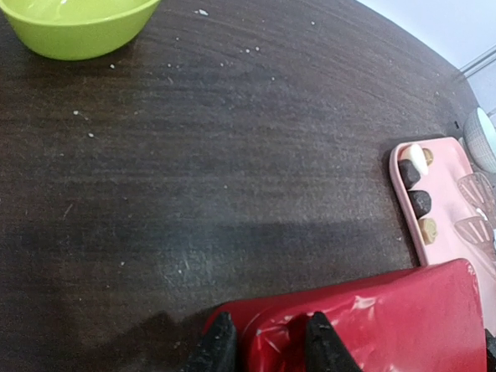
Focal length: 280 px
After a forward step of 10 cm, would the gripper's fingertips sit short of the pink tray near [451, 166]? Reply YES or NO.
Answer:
YES
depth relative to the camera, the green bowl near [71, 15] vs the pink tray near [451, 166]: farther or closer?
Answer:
closer
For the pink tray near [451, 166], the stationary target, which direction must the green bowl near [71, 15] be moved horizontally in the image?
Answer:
right
